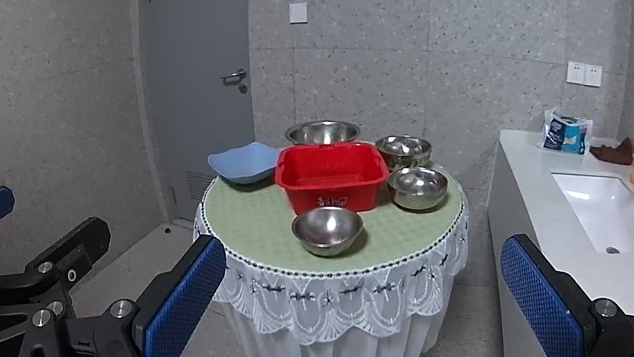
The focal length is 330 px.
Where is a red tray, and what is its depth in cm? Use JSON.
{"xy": [345, 174], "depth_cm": 78.5}
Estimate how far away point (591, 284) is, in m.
0.48
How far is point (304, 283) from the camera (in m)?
0.47
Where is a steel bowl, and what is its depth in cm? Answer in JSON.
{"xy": [327, 233], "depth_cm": 52.0}
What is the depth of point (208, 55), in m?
1.60
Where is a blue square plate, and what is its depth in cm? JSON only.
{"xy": [246, 164], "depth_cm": 79.2}
